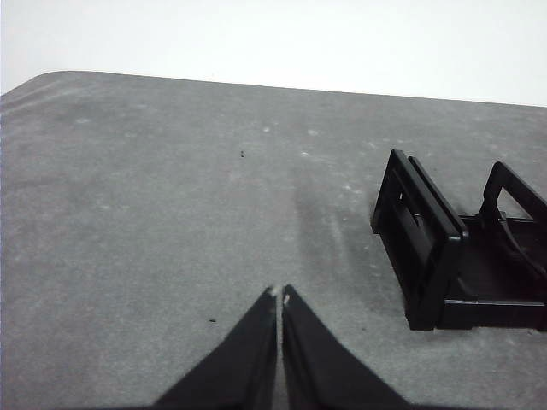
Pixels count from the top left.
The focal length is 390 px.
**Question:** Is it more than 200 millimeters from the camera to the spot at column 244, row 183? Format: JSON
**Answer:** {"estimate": true}

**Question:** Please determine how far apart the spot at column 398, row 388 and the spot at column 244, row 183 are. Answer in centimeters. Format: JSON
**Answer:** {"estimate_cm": 24.9}

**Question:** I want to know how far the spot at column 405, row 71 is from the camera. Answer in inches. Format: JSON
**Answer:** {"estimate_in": 27.5}

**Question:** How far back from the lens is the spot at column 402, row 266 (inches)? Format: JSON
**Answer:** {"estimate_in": 11.7}

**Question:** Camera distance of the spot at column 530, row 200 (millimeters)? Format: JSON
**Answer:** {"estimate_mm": 278}

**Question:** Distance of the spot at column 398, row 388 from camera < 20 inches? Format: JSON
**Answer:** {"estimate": true}

